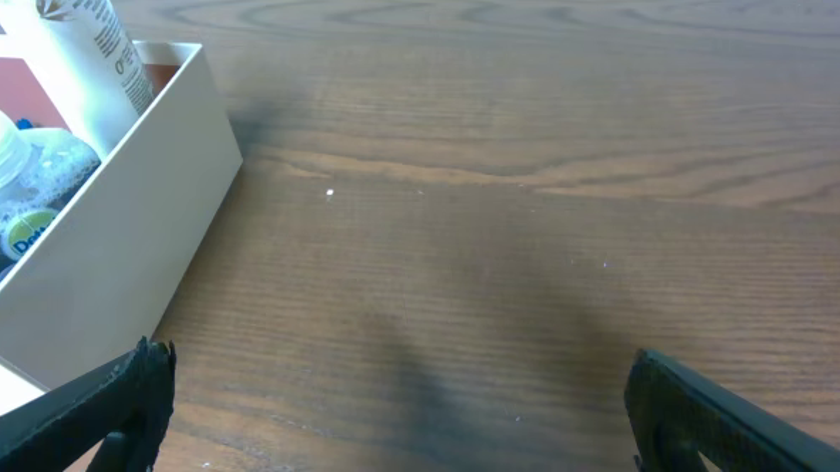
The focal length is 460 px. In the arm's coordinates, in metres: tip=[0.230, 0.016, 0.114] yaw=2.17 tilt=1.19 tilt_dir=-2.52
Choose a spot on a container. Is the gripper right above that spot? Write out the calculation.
Container: at (104, 231)
Going straight down, the gripper lands: below the image
Error right in the image ≈ -0.133 m
Error up in the image ≈ 0.094 m
Image right, in the arm's axes = (cos(yaw), sin(yaw)) = (cos(2.17), sin(2.17)) = (-0.564, 0.826)
Image up, in the arm's axes = (-sin(yaw), cos(yaw)) = (-0.826, -0.564)
Move = error right · image right + error up · image up = -0.133 · (-0.564, 0.826) + 0.094 · (-0.826, -0.564) = (-0.003, -0.163) m
Goal = tip + move = (0.230, 0.016) + (-0.003, -0.163) = (0.227, -0.147) m
Distance to move = √((-0.003)² + (-0.163)²) = 0.163 m
Lined up (within 0.02 m)? 0.163 ≥ 0.02, so no
